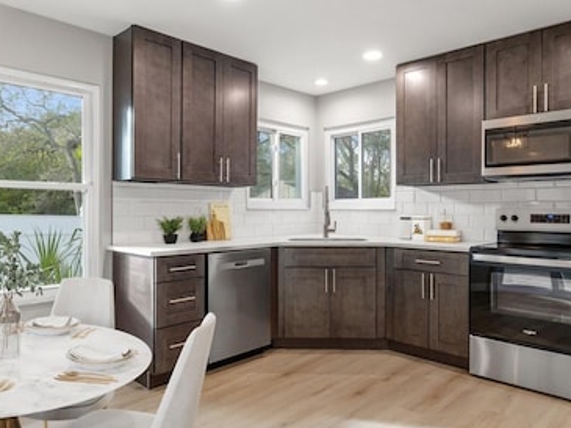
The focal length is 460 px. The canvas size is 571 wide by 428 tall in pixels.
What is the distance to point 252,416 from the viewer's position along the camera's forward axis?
8.99 ft

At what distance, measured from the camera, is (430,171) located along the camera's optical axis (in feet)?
12.9

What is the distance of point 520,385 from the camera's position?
313cm

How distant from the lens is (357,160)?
5034 mm

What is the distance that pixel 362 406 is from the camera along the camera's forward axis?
2872 mm

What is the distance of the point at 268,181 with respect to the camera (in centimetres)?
491

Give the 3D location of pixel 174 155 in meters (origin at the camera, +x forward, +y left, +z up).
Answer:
(3.62, 0.86, 0.46)

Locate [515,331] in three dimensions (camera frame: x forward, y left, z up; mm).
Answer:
(3161, -1602, -822)

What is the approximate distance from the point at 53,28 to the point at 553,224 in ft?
12.9

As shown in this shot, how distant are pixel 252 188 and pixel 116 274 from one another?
5.42 ft

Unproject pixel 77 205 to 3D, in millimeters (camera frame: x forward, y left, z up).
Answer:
(3484, 1547, 63)

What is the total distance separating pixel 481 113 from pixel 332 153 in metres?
1.92

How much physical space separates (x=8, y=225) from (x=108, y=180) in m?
0.75

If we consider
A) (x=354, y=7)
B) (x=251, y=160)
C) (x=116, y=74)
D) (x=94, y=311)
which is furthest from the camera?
(x=251, y=160)

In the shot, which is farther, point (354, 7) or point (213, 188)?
point (213, 188)

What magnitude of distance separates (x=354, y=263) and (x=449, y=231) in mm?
875

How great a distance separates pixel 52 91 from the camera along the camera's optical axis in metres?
3.38

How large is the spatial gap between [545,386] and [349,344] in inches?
60.9

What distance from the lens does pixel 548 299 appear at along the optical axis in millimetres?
3016

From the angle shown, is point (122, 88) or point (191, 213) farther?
point (191, 213)

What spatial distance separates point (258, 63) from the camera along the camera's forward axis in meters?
4.21

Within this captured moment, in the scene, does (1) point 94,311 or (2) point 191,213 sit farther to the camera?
(2) point 191,213

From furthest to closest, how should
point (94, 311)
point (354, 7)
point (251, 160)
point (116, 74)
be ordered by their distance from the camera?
point (251, 160), point (116, 74), point (354, 7), point (94, 311)
